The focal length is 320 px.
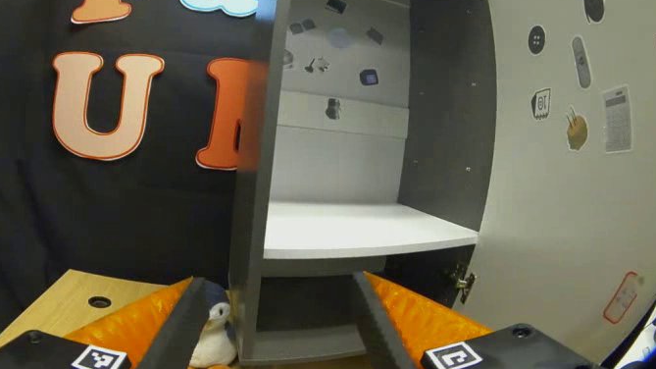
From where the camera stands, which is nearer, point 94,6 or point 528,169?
point 528,169

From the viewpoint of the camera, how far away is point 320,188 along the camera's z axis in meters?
0.670

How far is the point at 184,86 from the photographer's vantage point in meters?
0.668

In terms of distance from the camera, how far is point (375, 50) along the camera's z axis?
663mm

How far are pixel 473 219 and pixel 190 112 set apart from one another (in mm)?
665

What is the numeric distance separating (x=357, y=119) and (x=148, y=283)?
28.33 inches

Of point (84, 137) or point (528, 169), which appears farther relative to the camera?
point (84, 137)

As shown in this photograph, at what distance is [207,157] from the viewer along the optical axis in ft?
2.337

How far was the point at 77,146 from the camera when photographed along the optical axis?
60.3 centimetres

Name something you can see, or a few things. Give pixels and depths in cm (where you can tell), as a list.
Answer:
- cabinet door (585, 105)
- bare white shelf (365, 228): 47.1 cm
- small penguin toy (215, 341): 43.2 cm

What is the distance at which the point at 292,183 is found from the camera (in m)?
0.649

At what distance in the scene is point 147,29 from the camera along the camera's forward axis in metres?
0.611

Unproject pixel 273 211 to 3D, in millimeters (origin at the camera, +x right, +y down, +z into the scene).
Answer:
(-92, 54, 530)

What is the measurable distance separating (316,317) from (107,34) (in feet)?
2.922

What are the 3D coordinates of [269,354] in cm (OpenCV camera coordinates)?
(-6.9, 28.1, 38.5)

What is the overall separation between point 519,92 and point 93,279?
40.43 inches

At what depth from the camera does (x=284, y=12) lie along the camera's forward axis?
290 millimetres
